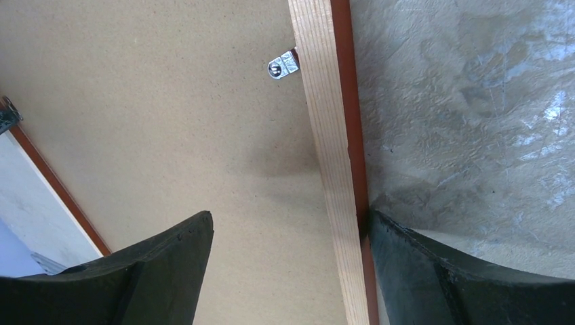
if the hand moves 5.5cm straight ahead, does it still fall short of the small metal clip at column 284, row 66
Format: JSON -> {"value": false}
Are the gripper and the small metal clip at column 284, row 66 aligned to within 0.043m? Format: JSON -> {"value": false}
